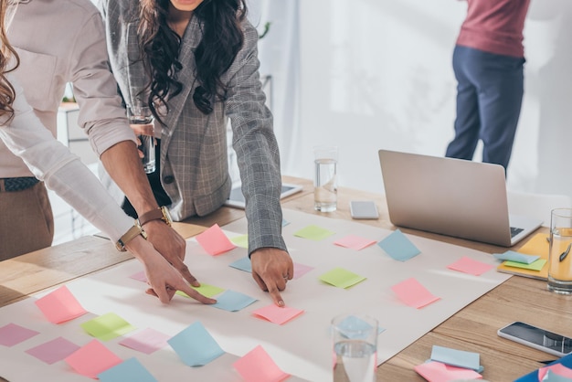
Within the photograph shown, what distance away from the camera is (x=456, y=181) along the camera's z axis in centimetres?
175

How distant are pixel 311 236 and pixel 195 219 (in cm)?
35

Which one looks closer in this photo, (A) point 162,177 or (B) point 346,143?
(A) point 162,177

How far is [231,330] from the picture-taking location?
1.33 m

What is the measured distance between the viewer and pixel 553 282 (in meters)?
1.50

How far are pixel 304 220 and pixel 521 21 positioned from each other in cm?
195

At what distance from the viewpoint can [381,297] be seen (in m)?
1.47

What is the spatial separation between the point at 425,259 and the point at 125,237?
694 mm

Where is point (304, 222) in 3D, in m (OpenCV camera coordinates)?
(0.05, 0.09, 1.96)

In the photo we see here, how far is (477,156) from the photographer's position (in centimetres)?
394

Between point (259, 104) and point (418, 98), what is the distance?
7.93 feet

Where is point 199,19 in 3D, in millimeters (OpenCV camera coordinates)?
(-235, -466, 1940)

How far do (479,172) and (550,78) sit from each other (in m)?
2.15

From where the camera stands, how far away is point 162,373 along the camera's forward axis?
1.18 metres

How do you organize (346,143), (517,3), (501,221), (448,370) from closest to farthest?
(448,370)
(501,221)
(517,3)
(346,143)

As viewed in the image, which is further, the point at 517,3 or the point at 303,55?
the point at 303,55

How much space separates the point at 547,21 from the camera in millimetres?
3537

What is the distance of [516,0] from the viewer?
3256mm

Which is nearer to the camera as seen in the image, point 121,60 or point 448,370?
point 448,370

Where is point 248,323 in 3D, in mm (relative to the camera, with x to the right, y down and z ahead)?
(-72, 253, 1358)

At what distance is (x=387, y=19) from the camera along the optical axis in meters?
4.16

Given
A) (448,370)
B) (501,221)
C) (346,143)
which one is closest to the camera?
(448,370)

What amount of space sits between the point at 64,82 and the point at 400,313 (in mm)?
1099
